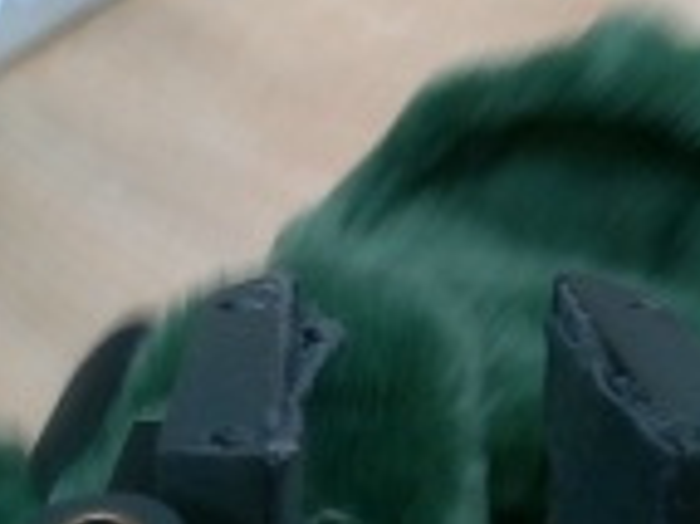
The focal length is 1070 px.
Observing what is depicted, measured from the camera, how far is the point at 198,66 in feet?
1.01

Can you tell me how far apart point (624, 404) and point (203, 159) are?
0.21 meters

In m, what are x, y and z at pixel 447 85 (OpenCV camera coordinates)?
(0.021, -0.037, 0.230)

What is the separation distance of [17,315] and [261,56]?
0.10 m

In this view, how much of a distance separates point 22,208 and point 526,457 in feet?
0.53

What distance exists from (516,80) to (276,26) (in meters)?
0.11

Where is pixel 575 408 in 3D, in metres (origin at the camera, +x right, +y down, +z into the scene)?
(0.020, 0.013, 0.092)

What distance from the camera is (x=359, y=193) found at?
23.4 cm

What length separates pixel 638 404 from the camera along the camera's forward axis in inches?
3.19

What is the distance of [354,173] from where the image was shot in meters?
0.24

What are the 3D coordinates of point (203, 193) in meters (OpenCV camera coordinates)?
(-0.037, -0.017, 0.267)

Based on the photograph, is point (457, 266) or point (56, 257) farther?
point (56, 257)

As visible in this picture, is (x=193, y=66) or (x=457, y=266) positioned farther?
(x=193, y=66)

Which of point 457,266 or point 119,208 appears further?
point 119,208

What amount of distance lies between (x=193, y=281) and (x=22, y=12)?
0.13m

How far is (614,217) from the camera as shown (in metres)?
0.21

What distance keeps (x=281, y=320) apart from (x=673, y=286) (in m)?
0.13

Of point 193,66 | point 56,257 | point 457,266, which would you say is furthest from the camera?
point 193,66

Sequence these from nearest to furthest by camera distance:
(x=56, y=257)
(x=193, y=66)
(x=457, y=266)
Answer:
(x=457, y=266) < (x=56, y=257) < (x=193, y=66)

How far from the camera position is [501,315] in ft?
0.66

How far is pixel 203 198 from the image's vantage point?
266 mm

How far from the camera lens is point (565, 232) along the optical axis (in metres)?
0.22

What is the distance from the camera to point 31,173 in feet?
0.94
